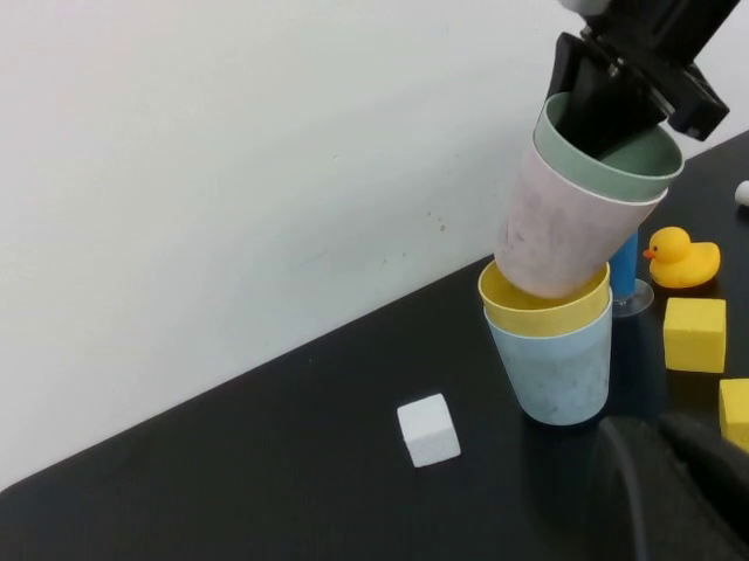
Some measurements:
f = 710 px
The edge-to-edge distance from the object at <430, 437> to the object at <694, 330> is 6.0 inches.
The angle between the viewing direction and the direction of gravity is 61°.
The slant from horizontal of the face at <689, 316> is 1°.
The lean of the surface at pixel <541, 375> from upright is 9°.
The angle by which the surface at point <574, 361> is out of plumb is 9°.
